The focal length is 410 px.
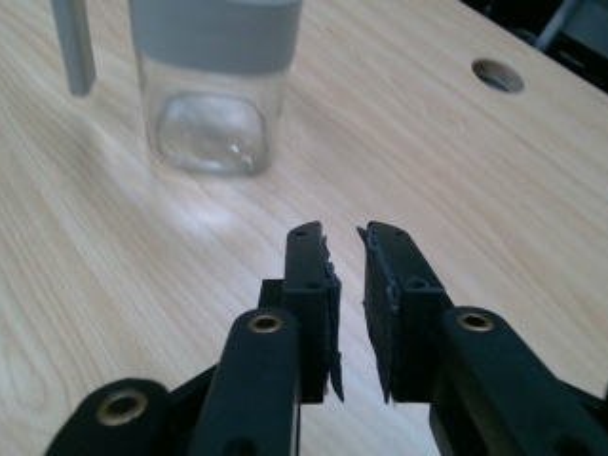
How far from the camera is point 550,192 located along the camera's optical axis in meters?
0.288

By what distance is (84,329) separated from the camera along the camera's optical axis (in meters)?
0.174

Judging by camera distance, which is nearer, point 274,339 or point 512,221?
point 274,339

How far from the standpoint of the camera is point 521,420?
4.9 centimetres

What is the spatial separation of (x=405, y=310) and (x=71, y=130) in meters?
0.228

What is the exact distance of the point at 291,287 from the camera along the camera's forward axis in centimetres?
7.7

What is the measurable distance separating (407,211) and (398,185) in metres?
0.021

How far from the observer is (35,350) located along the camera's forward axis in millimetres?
165

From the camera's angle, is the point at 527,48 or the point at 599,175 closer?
the point at 599,175

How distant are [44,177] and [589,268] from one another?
0.319 metres

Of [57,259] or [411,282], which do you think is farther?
[57,259]

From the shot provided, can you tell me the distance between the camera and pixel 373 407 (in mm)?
181

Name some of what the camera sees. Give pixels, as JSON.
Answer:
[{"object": "jar", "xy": [206, 105]}, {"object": "grey bar", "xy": [73, 48]}]

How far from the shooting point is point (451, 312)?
0.072 m

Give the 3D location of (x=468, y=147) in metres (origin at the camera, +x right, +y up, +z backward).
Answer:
(0.119, 0.059, -0.298)

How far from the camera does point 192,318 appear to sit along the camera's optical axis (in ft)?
0.611

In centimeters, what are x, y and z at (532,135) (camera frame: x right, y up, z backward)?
(18.1, 7.3, -32.2)

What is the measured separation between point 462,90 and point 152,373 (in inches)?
12.20
